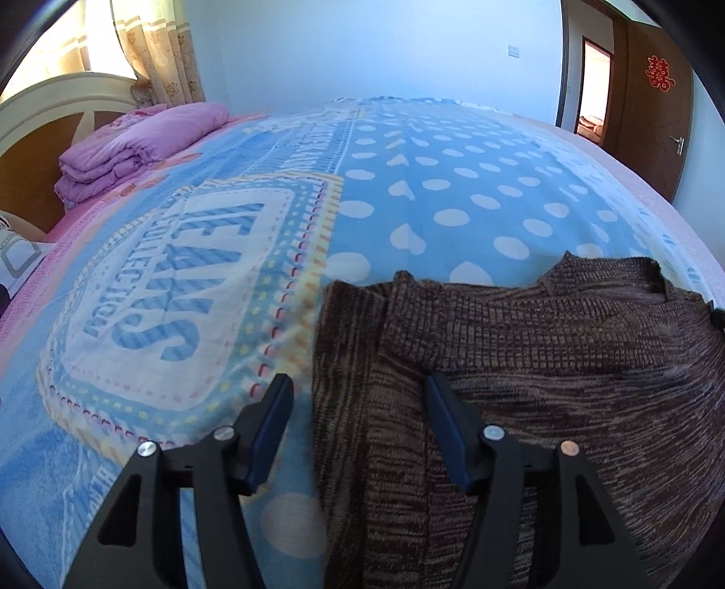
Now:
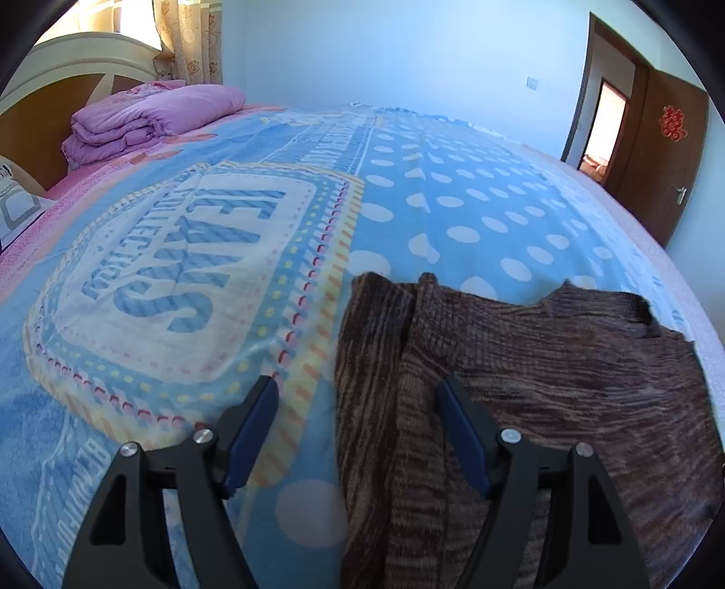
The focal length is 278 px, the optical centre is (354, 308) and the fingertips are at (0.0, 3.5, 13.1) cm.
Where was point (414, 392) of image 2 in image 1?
[384, 403]
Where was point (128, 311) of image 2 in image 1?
[125, 344]
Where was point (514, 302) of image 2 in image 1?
[509, 284]
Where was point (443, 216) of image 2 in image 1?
[428, 201]
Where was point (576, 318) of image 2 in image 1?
[582, 293]
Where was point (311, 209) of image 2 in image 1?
[289, 217]
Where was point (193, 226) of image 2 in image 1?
[179, 253]
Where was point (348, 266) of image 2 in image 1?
[326, 271]
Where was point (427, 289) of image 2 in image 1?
[400, 290]
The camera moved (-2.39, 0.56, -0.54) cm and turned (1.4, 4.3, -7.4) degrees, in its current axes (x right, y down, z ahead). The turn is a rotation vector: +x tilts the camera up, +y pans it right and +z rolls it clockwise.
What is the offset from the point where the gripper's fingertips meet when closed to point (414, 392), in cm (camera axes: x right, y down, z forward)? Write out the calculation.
Match in image 1: (384, 403)
Lens distortion: small
Without the rotation = (384, 403) rotated by (-1.4, -4.3, 7.4) degrees = (350, 412)
Disparity in x = 350 - 414 = -64 px
Pixels from centre = 350 - 354 = -4 px
Depth = (focal length * move right - pixels from centre * move ahead) / disparity = (278 * (-2.39) - (-4) * (-0.54)) / (-64) = (-664.42 - 2.16) / (-64) = -666.58 / (-64) = 10.4 cm
Right of the camera ≈ 2.4 cm
Down from the camera ≈ 3.3 cm
Offset = (right, down, depth) - fingertips = (2.4, 3.3, 10.4) - (0.0, 3.5, 13.1) = (2.4, -0.2, -2.7) cm
Between the fingers? maybe
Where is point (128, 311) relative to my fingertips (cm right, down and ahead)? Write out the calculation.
Match in image 1: (125, 344)
Lens distortion: too large to triangulate
Estimated depth ≈ 13.6 cm
Right of the camera ≈ -14.7 cm
Down from the camera ≈ 0.1 cm
Offset = (right, down, depth) - fingertips = (-14.7, 0.1, 13.6) - (0.0, 3.5, 13.1) = (-14.7, -3.4, 0.5) cm
Between the fingers? no
